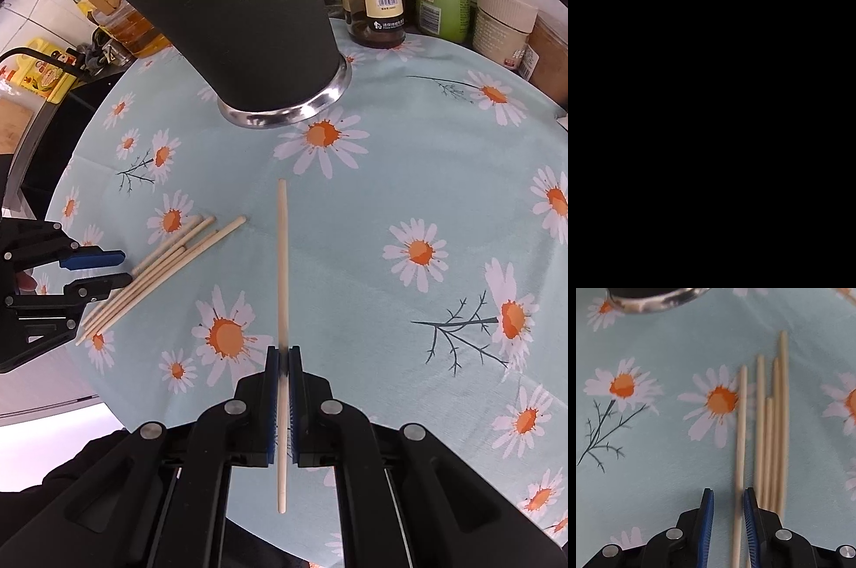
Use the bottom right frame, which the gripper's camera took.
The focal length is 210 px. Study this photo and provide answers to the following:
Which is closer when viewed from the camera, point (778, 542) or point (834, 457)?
point (778, 542)

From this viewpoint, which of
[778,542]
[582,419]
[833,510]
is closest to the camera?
[778,542]

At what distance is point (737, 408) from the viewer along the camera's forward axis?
13.6 cm

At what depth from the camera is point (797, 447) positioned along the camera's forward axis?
13.0cm

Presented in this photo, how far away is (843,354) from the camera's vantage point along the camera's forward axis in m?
0.139

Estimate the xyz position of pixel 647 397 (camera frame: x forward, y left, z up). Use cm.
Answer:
(14.1, 4.8, 2.2)

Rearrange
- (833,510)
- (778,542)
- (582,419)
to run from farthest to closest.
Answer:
(582,419), (833,510), (778,542)

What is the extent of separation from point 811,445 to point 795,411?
2.6 centimetres

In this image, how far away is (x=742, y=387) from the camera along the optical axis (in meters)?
0.138

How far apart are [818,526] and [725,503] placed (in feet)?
0.220

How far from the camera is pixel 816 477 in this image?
0.125 meters

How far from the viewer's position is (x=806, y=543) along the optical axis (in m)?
0.065

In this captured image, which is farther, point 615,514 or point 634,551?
point 615,514

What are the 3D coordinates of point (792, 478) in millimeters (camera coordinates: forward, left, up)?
(126, -50, -33)

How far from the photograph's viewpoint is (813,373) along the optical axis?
13.7 centimetres

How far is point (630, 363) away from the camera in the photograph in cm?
14.7

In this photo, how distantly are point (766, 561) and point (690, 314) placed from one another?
0.558 feet

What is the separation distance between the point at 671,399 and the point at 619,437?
0.046 meters

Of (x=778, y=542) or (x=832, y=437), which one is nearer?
(x=778, y=542)

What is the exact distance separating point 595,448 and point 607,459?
0.047ft

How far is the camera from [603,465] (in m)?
0.135

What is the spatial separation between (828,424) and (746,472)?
0.218 feet

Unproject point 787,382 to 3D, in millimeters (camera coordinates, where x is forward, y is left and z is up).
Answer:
(137, -49, 32)
